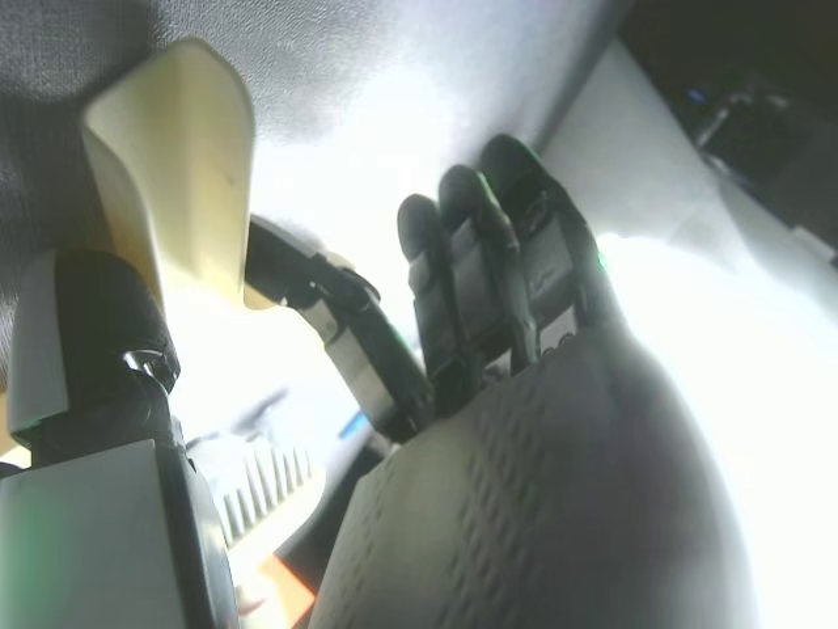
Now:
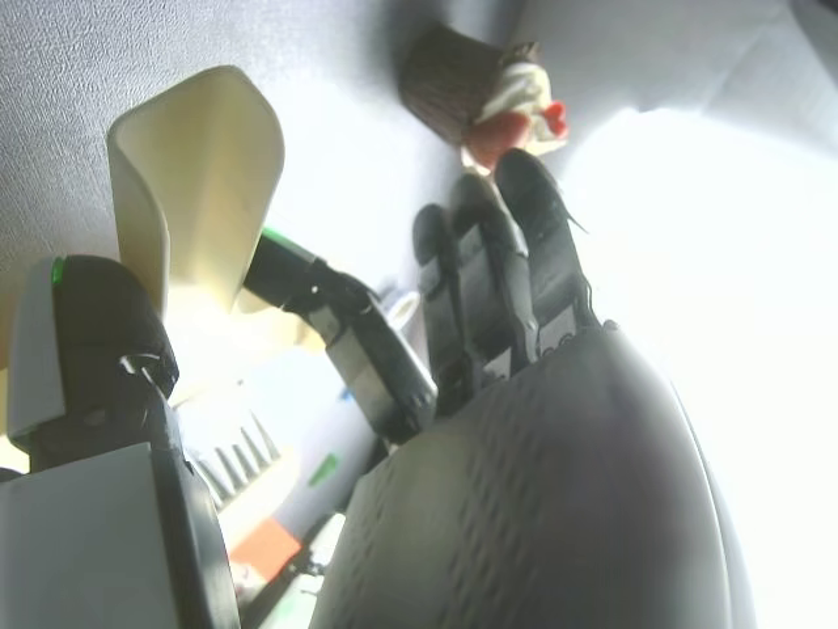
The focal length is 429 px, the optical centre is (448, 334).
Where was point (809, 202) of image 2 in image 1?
[727, 311]
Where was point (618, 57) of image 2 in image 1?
[608, 201]
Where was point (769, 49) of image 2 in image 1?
[706, 214]
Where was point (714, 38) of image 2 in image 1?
[672, 202]
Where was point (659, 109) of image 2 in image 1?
[635, 237]
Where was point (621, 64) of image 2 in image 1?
[609, 206]
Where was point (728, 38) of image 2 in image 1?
[681, 204]
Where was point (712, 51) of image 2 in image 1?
[671, 209]
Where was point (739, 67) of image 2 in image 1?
[686, 222]
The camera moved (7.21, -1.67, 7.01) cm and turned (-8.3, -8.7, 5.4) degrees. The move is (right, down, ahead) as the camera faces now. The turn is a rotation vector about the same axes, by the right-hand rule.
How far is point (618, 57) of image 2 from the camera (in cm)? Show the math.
Same point in image 1: (608, 201)
Lens distortion: small
Without the rotation = (608, 201) rotated by (8.3, 8.7, -5.4) degrees = (682, 96)
Parallax in x = 682 − 618 = 64 px
Pixels from centre = 682 − 448 = 234 px
Depth = (focal length × move right − pixels from centre × move ahead) / parallax = (429 × 7.21 − 234 × 7.01) / 64 = (3093.09 − 1640.34) / 64 = 1452.75 / 64 = 22.7 cm
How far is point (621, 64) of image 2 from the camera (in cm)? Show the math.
Same point in image 1: (609, 206)
Lens distortion: small
Without the rotation = (609, 206) rotated by (8.3, 8.7, -5.4) degrees = (683, 102)
Parallax in x = 683 − 621 = 62 px
Pixels from centre = 683 − 448 = 235 px
Depth = (focal length × move right − pixels from centre × move ahead) / parallax = (429 × 7.21 − 235 × 7.01) / 62 = (3093.09 − 1647.35) / 62 = 1445.74 / 62 = 23.3 cm
